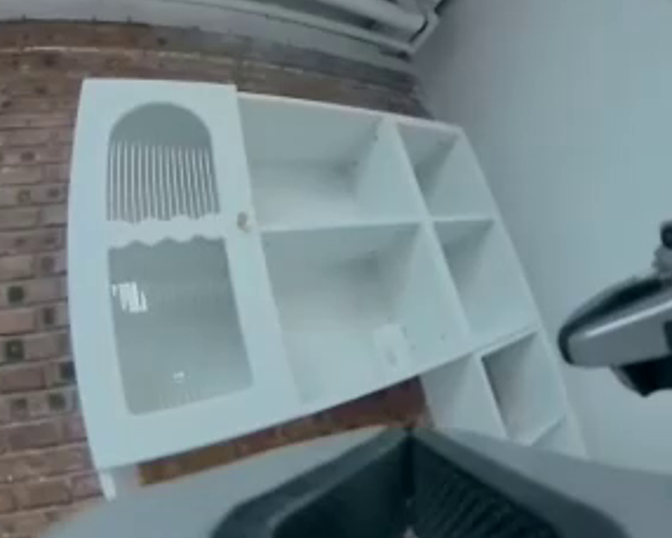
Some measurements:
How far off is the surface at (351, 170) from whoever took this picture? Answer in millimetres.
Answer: Its depth is about 1057 mm.
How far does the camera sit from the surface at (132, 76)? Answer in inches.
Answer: Roughly 37.8 in from the viewpoint.
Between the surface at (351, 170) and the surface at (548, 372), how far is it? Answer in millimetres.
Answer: About 816 mm apart.
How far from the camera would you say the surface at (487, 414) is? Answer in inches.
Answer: Estimated at 27.9 in.
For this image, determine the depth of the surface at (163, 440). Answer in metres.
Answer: It's about 0.445 m away.
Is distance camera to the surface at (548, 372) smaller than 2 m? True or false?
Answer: true
